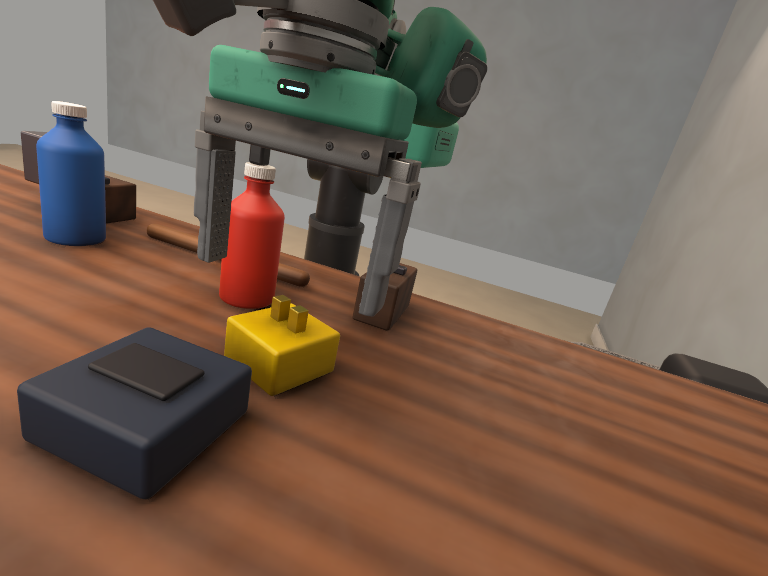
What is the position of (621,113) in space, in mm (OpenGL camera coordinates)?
(2072, 1522, -3702)

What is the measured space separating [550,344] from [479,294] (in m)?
2.519

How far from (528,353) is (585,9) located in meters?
4.255

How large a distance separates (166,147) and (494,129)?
12.883 ft

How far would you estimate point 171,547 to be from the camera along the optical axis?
0.181 m

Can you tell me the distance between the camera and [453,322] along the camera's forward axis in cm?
47.2

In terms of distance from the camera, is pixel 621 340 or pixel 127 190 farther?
pixel 621 340

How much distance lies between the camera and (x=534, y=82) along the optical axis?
12.596ft

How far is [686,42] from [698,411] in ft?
14.036

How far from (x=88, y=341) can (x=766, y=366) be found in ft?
4.563

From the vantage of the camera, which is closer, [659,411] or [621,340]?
[659,411]

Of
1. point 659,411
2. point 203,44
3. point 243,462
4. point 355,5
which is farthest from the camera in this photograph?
point 203,44

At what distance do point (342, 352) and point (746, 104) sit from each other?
1.996m

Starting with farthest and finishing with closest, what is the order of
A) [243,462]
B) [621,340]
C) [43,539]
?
[621,340] > [243,462] > [43,539]

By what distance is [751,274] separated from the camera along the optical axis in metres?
1.231

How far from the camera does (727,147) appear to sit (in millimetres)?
1630

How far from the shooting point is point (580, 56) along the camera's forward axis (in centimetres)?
368.0

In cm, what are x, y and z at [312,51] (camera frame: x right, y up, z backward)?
(-3.5, 11.6, -20.9)

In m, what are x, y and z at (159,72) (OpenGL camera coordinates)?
(-2.633, 2.528, -4.978)

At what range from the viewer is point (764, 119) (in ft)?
4.680

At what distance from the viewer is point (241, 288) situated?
387mm

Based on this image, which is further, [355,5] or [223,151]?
[223,151]

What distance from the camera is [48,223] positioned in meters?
0.435
